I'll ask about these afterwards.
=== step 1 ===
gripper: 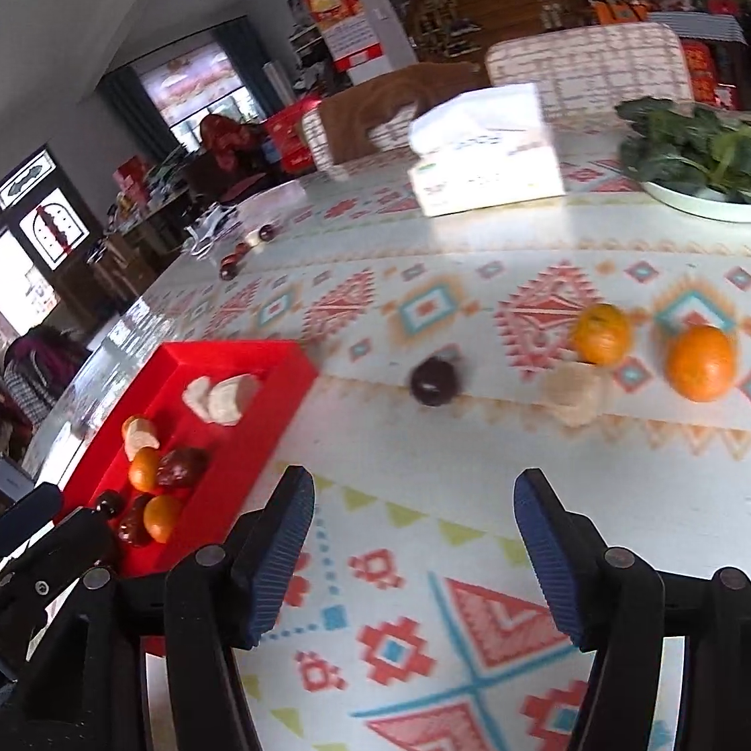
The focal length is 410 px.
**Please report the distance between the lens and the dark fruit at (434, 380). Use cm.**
The dark fruit at (434, 380) sits about 21.9 cm away.

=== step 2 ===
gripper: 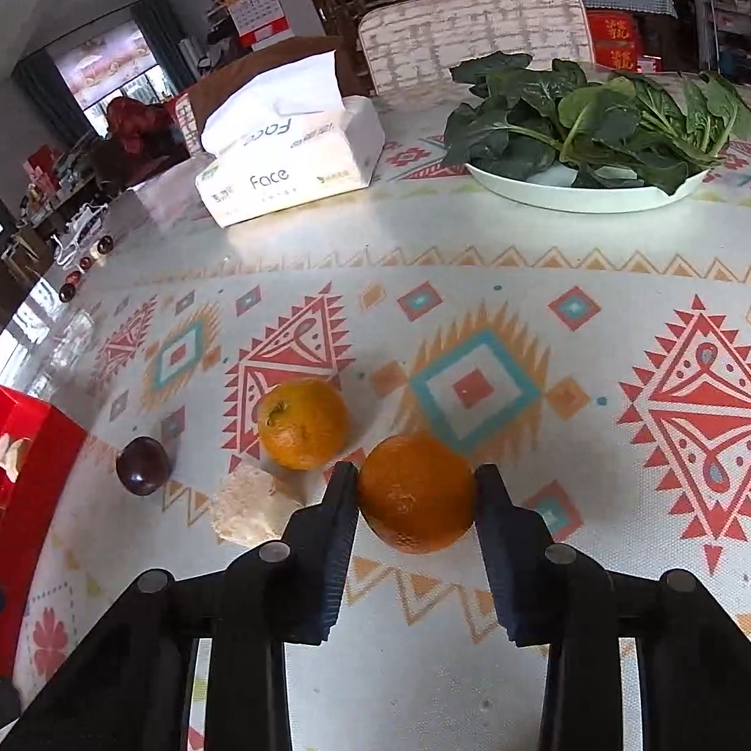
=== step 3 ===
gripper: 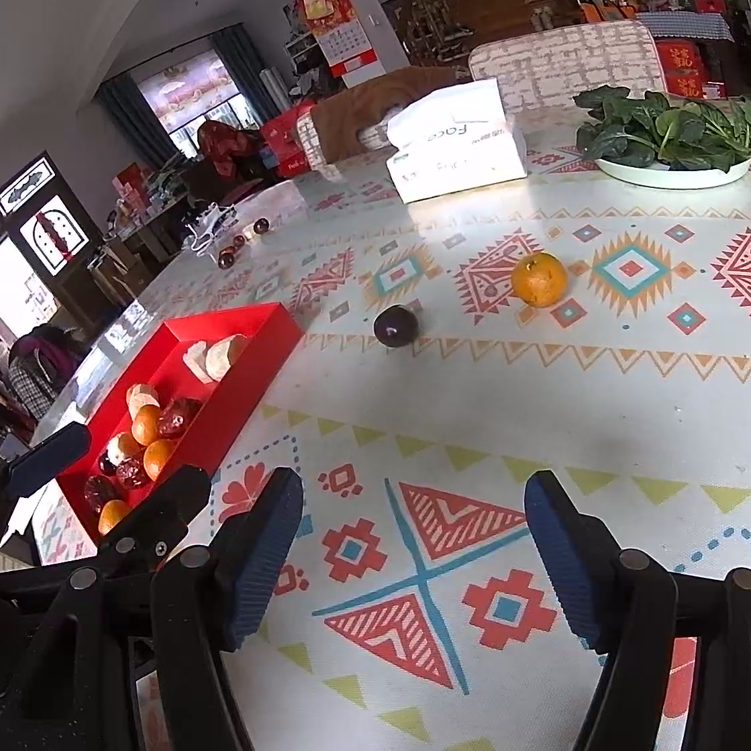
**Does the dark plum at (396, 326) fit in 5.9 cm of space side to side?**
yes

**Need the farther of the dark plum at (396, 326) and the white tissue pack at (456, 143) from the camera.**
The white tissue pack.

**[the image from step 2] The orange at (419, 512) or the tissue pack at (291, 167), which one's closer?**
It's the orange.

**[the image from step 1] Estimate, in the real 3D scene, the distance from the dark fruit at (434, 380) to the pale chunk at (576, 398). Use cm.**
About 7.5 cm, straight-line.

